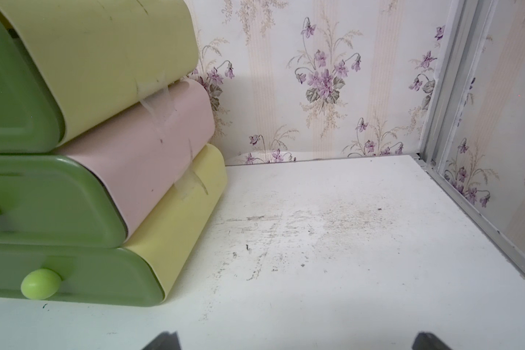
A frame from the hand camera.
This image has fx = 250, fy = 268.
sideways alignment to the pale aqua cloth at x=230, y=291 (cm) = no pale aqua cloth in view
